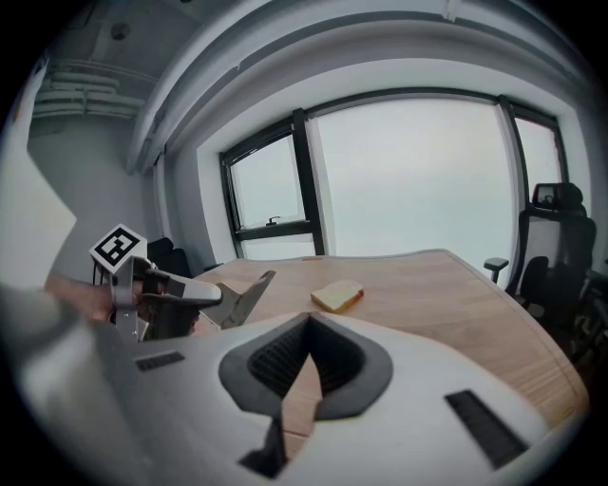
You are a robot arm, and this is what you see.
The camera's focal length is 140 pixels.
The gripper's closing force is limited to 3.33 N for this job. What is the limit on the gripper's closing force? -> The closing force is limited to 3.33 N.
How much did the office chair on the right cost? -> The photo can't tell us what the chair cost.
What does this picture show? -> A fisheye view of a room with large windows, where a gripper faces a wooden table with a slice of bread on it, with a second device bearing a black-and-white marker on the left and an office chair on the right.
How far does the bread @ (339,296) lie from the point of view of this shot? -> Roughly 37.1 cm
